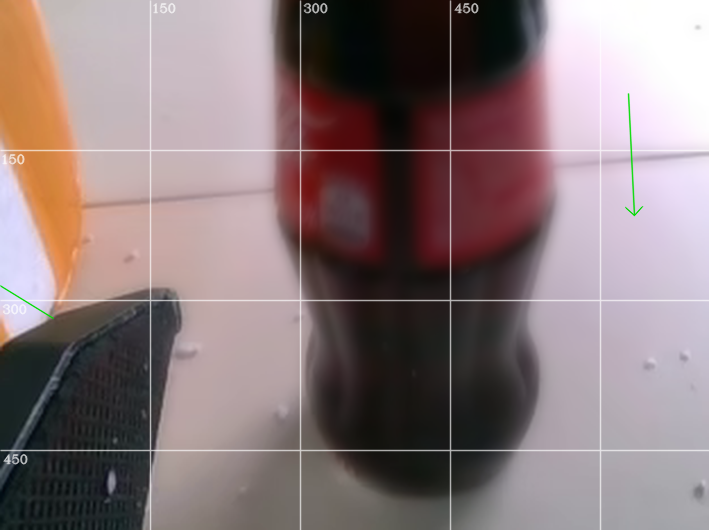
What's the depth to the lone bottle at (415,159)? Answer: 15.6 cm
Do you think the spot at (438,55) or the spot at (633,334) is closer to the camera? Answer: The spot at (438,55)
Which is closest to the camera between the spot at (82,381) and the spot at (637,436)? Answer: The spot at (82,381)
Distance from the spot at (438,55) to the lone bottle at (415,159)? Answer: 1.8 cm
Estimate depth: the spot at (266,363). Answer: 24.1 cm
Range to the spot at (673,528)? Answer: 19.9 cm
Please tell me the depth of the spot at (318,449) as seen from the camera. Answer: 22.2 cm
